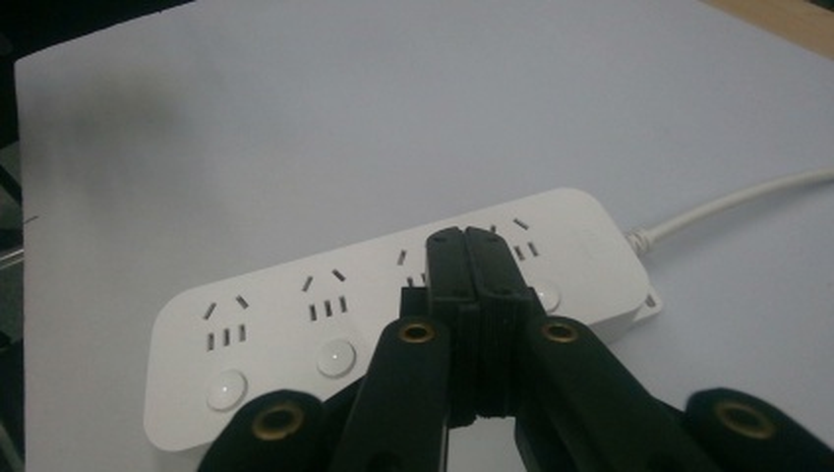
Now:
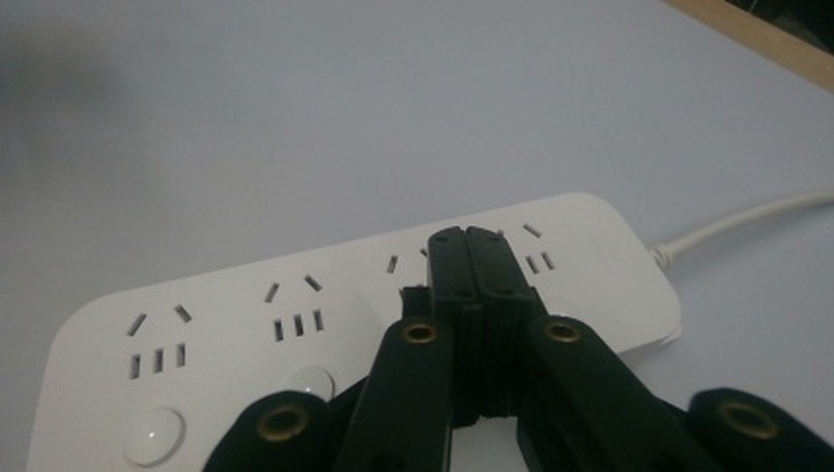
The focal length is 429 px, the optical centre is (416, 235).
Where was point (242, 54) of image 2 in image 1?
[280, 78]
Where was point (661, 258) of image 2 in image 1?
[641, 242]
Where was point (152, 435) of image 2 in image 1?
[225, 389]
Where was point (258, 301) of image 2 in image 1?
[297, 291]
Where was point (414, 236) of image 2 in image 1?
[421, 233]
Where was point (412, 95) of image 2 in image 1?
[427, 104]
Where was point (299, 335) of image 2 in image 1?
[329, 316]
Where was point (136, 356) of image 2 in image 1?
[211, 334]
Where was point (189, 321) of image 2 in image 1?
[247, 307]
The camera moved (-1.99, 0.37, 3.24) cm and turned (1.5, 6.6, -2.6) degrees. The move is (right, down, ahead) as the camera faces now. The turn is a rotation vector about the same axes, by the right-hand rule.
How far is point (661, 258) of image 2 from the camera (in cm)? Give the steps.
In image 1: (641, 242)
Lens distortion: small
With the camera's turn undone = (641, 242) rotated by (-1.5, -6.6, 2.6) degrees = (581, 261)
Parallax in x = 581 - 661 = -80 px
Pixels from centre = 581 - 416 = 165 px
Depth = (focal length * move right - pixels from centre * move ahead) / parallax = (429 * (-1.99) - 165 * 3.24) / (-80) = (-853.71 - 534.6) / (-80) = -1388.31 / (-80) = 17.4 cm
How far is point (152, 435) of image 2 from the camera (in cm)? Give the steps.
In image 1: (225, 389)
Lens distortion: small
With the camera's turn undone = (225, 389) rotated by (-1.5, -6.6, 2.6) degrees = (152, 401)
Parallax in y = 401 - 435 = -34 px
Pixels from centre = 401 - 235 = 166 px
Depth = (focal length * move down - pixels from centre * move ahead) / parallax = (429 * 0.37 - 166 * 3.24) / (-34) = (158.73 - 537.84) / (-34) = -379.11 / (-34) = 11.2 cm
